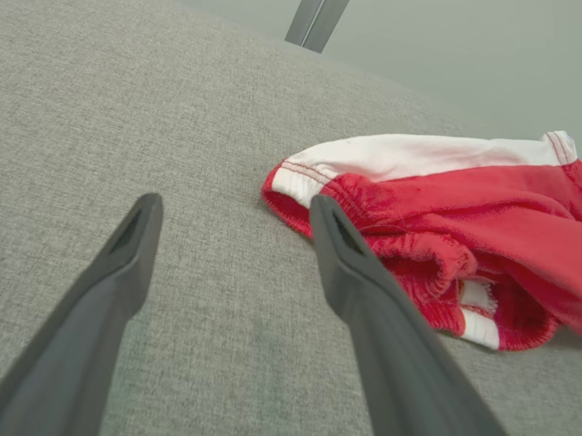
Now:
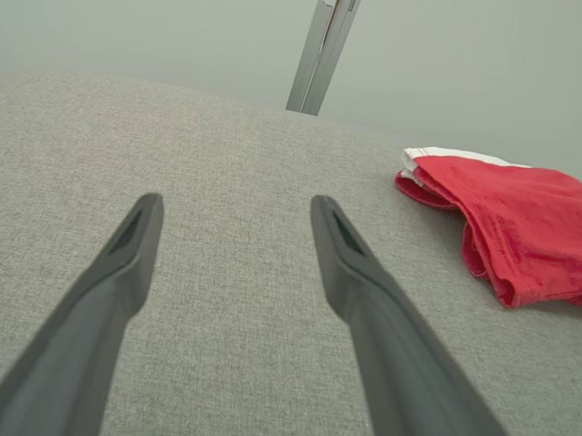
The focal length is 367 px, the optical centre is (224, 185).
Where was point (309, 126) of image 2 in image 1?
[308, 69]
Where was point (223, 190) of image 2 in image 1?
[157, 162]
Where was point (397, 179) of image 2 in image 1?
hidden
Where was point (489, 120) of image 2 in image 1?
[519, 84]
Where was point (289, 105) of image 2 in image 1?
[289, 35]
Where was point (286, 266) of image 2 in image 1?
[230, 314]
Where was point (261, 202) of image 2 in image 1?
[213, 188]
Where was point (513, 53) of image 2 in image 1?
[570, 7]
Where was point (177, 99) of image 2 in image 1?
[128, 6]
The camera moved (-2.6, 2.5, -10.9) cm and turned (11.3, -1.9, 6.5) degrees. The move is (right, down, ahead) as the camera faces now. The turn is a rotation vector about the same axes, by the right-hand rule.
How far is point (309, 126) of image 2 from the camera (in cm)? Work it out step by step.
In image 1: (308, 69)
Lens distortion: small
Without the rotation = (308, 69) rotated by (-11.3, 1.9, -6.5) degrees = (308, 135)
Disparity in y = 135 − 126 = 9 px, too small to triangulate
Depth by eye ≈ 43.7 cm
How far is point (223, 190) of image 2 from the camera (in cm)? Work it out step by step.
In image 1: (157, 162)
Lens distortion: small
Without the rotation = (157, 162) rotated by (-11.3, 1.9, -6.5) degrees = (171, 242)
Disparity in x = 171 − 223 = -52 px
Pixels from centre = 171 − 224 = -53 px
Depth = (focal length × move right − pixels from centre × move ahead) / disparity = (367 × (-2.6) − (-53) × (-10.9)) / (-52) = (-954.2 − 577.7) / (-52) = -1531.9 / (-52) = 29.5 cm
